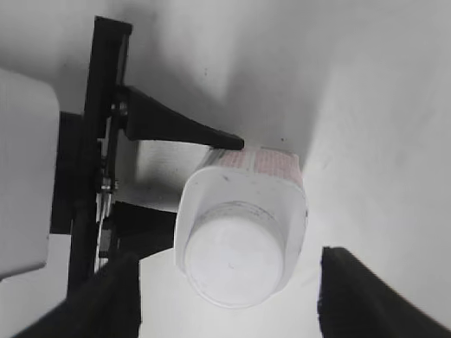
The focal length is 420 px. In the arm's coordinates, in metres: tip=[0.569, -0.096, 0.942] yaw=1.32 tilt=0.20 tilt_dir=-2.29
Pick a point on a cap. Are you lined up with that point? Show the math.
Cap: at (235, 252)
Spot straight below the gripper: (248, 223)
Gap right in the image ~ -0.005 m
Gap up in the image ~ -0.010 m
Image right, in the arm's axes = (cos(yaw), sin(yaw)) = (cos(1.32), sin(1.32)) = (0.248, 0.969)
Image up, in the arm's axes = (-sin(yaw), cos(yaw)) = (-0.969, 0.248)
Move = gap right * image right + gap up * image up = -0.005 * (0.248, 0.969) + (-0.010) * (-0.969, 0.248) = (0.008, -0.007) m
Goal = tip + move = (0.569, -0.096) + (0.008, -0.007) = (0.577, -0.103) m
Distance to move = sqrt(0.008**2 + (-0.007)**2) = 0.011 m
Lined up (within 0.02 m)? 0.011 < 0.02, so yes
